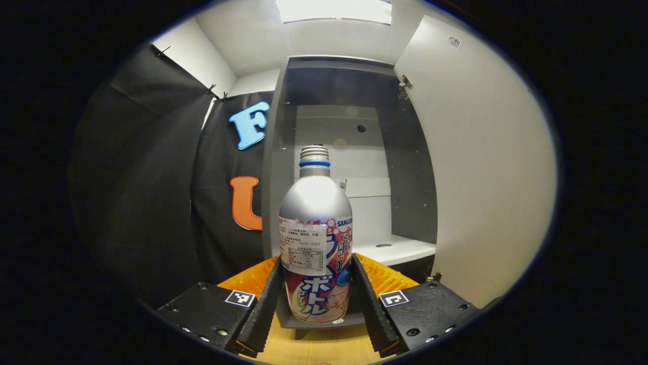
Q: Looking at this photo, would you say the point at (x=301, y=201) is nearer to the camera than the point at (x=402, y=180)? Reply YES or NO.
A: YES
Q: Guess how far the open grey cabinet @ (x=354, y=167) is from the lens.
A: 569 millimetres
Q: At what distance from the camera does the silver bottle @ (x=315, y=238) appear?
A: 101 millimetres
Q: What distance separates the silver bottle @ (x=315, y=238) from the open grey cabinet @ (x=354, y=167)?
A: 495 millimetres
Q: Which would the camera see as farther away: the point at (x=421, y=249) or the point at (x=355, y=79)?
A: the point at (x=355, y=79)
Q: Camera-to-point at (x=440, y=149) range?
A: 268 millimetres
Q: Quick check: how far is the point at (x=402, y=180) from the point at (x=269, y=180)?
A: 391 millimetres
